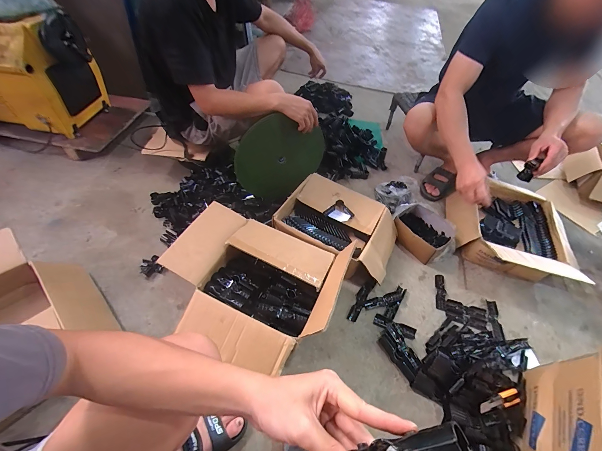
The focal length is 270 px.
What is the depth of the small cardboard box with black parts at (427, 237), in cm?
105.2
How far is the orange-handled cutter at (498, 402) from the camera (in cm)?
70.0
